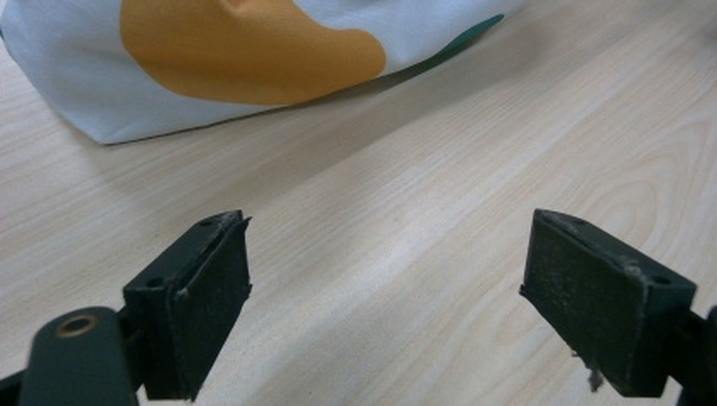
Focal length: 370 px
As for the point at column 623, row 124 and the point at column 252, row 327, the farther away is the point at column 623, row 124.
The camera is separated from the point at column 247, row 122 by 19.1 cm.
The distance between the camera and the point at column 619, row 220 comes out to 17.5 cm.
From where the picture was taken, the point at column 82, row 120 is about 16.4 cm away.
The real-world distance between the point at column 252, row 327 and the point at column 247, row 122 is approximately 10.7 cm.
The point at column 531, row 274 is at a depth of 9.4 cm.
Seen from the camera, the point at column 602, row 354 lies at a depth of 7.1 cm.
